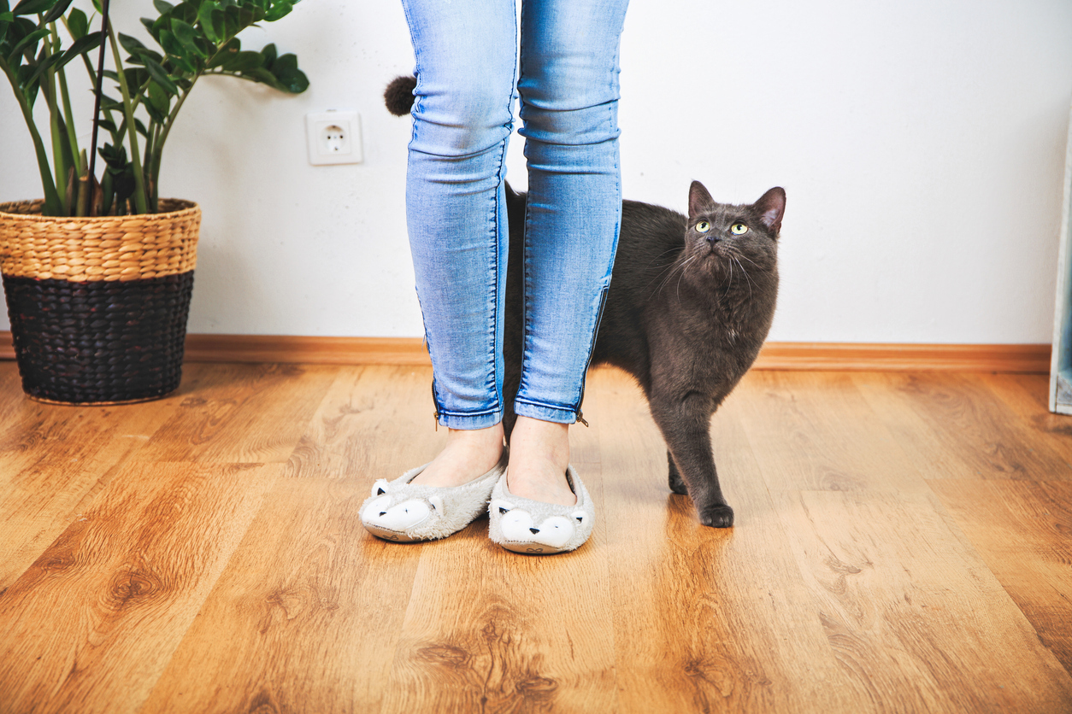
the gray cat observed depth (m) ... 1.45
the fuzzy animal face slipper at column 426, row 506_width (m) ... 0.08
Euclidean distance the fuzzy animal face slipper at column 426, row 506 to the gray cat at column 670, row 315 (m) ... 0.37
